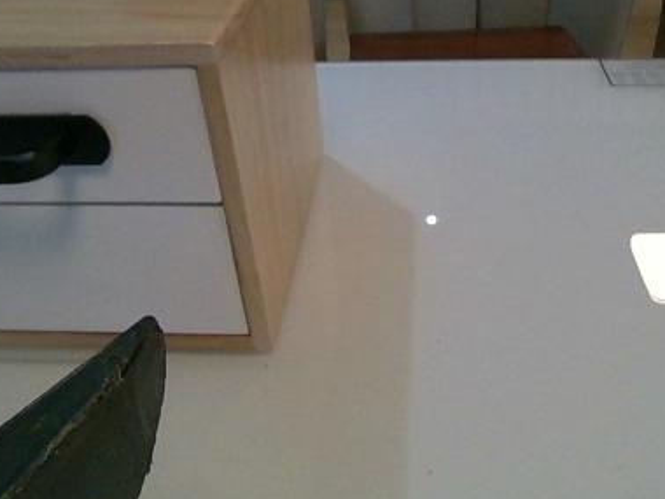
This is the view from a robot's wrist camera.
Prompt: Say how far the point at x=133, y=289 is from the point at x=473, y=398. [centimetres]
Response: Estimated: 21.9 cm.

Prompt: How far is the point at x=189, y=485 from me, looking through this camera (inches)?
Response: Maybe 16.0 in.

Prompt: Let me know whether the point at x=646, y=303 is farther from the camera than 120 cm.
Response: No.

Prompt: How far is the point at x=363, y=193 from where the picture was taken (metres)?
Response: Maybe 0.630 m.

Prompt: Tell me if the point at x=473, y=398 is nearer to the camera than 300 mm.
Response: No.

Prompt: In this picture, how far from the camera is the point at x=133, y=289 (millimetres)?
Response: The depth is 438 mm.

